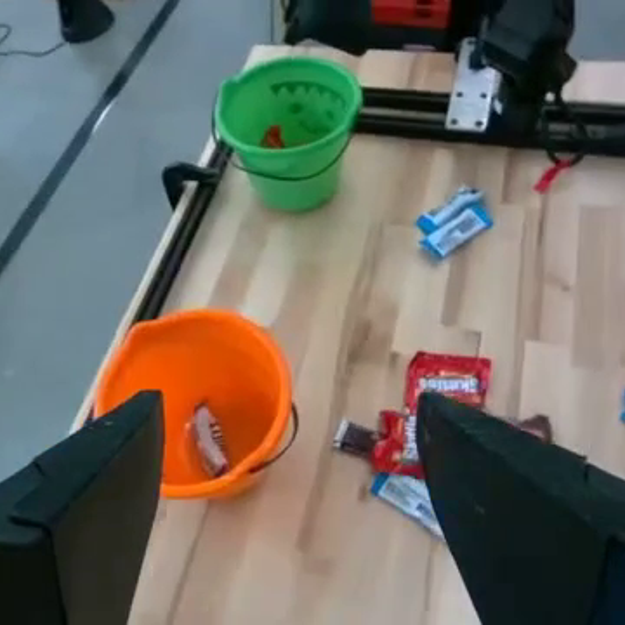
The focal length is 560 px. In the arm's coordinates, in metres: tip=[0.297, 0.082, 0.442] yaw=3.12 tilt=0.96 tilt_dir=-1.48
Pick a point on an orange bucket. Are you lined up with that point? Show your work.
Orange bucket: at (198, 355)
Spot straight below the gripper: below the image
Error right in the image ≈ -0.112 m
Error up in the image ≈ 0.233 m
Image right, in the arm's axes = (cos(yaw), sin(yaw)) = (cos(3.12), sin(3.12)) = (-1.000, 0.022)
Image up, in the arm's axes = (-sin(yaw), cos(yaw)) = (-0.022, -1.000)
Move = error right × image right + error up × image up = -0.112 × (-1.000, 0.022) + 0.233 × (-0.022, -1.000) = (0.107, -0.235) m
Target = tip + move = (0.297, 0.082) + (0.107, -0.235) = (0.404, -0.153) m
Length of the move = √(0.107² + (-0.235)²) = 0.258 m
Lined up (within 0.02 m)? 0.258 ≥ 0.02, so no
